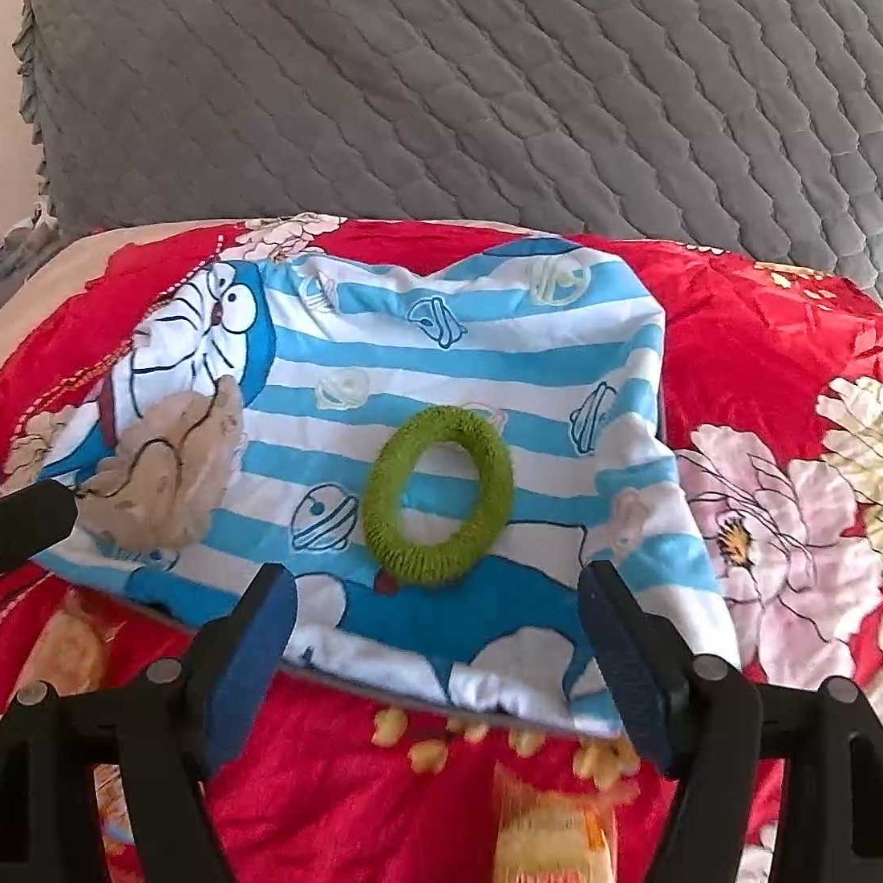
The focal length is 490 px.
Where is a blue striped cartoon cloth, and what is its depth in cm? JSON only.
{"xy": [536, 334], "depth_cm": 26.1}
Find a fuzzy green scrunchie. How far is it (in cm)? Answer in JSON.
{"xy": [415, 565], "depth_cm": 19.0}
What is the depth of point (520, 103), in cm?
38.6
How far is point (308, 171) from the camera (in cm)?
47.2
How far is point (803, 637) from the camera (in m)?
0.155
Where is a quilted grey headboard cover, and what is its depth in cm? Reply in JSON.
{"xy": [736, 99], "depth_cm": 32.4}
